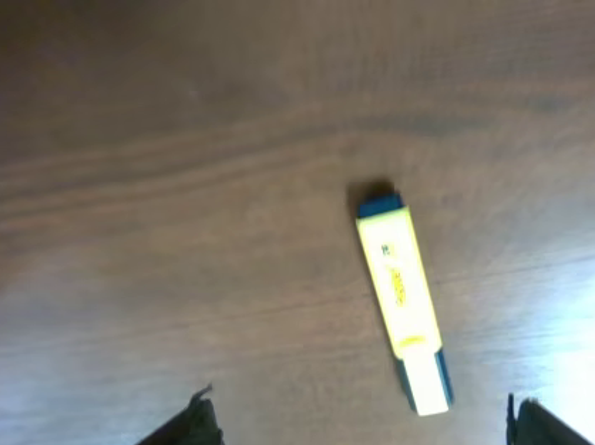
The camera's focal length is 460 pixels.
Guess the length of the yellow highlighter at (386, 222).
close to 11.7 cm
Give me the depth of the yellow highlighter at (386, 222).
Close to 21.9 cm.
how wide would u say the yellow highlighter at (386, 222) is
Around 2.5 cm across.
